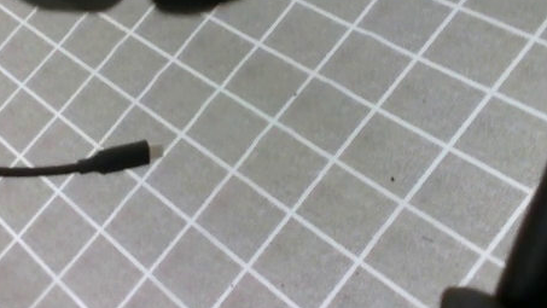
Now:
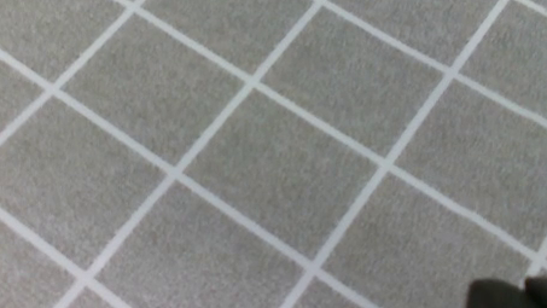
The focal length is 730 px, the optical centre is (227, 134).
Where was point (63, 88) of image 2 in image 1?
out of view
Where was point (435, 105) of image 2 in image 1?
out of view
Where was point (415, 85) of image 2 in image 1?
out of view
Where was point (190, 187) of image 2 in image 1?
out of view
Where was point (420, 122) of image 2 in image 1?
out of view
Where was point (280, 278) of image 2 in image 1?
out of view
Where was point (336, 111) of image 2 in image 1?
out of view
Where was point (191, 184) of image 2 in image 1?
out of view
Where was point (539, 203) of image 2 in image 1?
out of view
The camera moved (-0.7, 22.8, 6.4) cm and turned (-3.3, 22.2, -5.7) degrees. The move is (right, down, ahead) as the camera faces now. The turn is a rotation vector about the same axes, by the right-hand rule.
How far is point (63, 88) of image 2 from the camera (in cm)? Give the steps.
Match in image 1: out of view, so can't triangulate
Estimated depth ≈ 25.1 cm
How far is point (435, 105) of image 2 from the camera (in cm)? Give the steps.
Match in image 1: out of view, so can't triangulate
Estimated depth ≈ 25.4 cm
